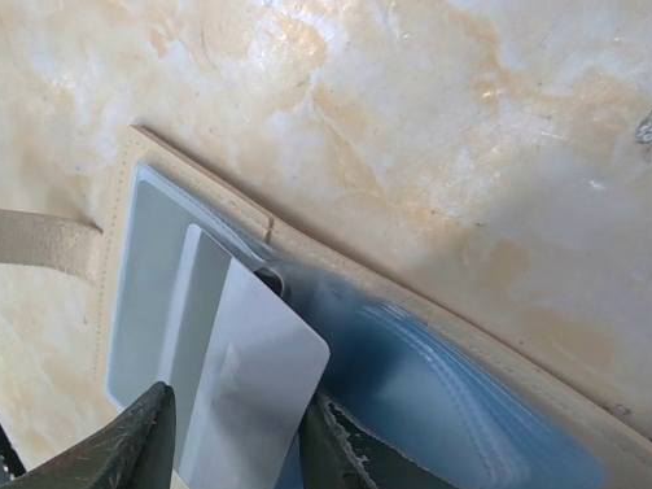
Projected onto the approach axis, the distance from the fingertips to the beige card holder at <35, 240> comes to 6.7 centimetres.
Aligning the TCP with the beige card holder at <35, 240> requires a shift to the left.
